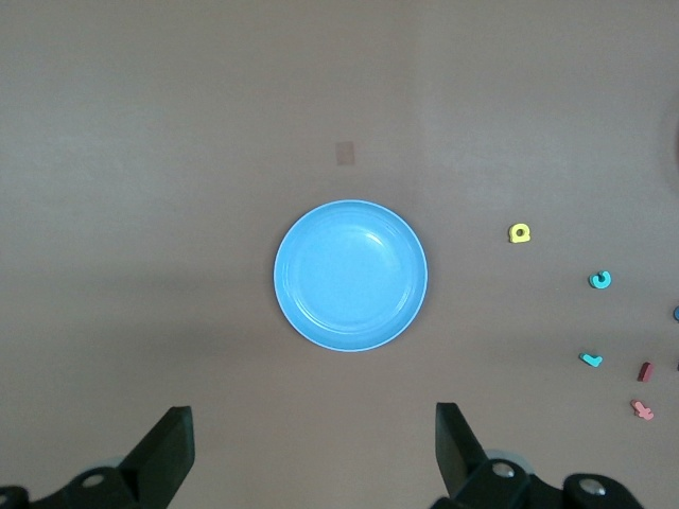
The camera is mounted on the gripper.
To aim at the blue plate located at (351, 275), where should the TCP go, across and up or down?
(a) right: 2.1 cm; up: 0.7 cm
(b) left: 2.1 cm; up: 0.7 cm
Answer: (a) right: 2.1 cm; up: 0.7 cm
